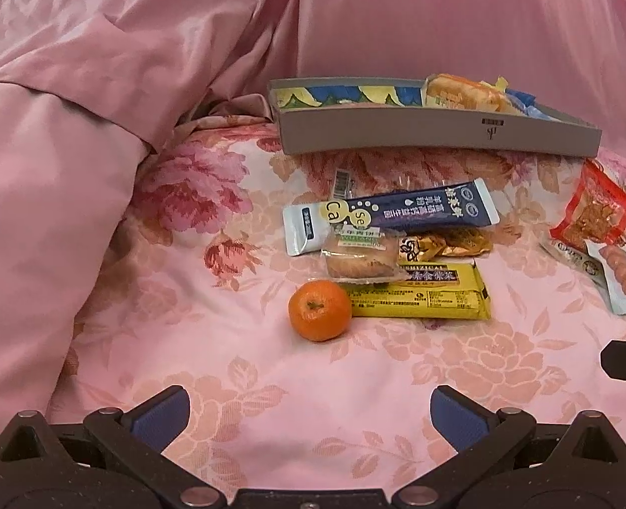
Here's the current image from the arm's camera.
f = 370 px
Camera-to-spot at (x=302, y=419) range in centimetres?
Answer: The depth of the spot at (x=302, y=419) is 16.5 cm.
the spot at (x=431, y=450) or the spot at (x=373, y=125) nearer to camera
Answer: Measured from the camera, the closer of the spot at (x=431, y=450) and the spot at (x=373, y=125) is the spot at (x=431, y=450).
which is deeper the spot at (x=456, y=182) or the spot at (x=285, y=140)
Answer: Seen from the camera, of the spot at (x=456, y=182) and the spot at (x=285, y=140) the further one is the spot at (x=456, y=182).
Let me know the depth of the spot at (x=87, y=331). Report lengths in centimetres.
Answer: In camera coordinates, the spot at (x=87, y=331) has a depth of 21.8 cm.
